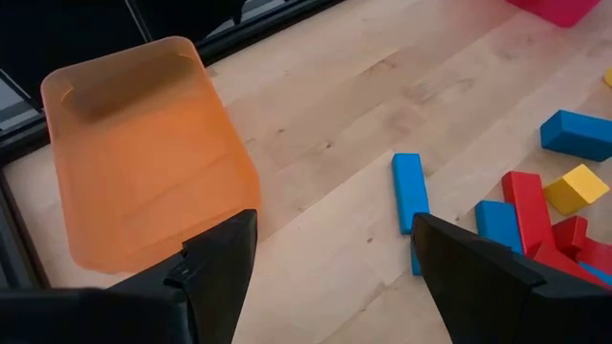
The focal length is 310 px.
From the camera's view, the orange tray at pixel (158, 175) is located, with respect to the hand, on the left.
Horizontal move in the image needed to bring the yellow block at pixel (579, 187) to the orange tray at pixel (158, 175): left.
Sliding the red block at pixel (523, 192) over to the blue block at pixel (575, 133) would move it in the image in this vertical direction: up.
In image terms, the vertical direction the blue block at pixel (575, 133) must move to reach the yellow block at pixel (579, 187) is down.
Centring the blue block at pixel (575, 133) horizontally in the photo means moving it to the left.
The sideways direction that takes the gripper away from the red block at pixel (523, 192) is left.
